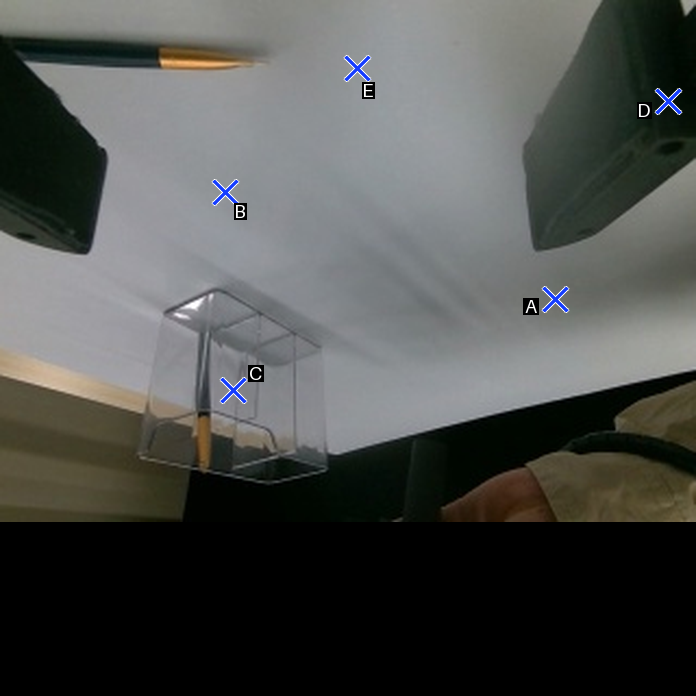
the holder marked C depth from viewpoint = 298 mm.
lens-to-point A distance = 372 mm.
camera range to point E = 198 mm.
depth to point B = 251 mm.
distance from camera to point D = 55 mm.
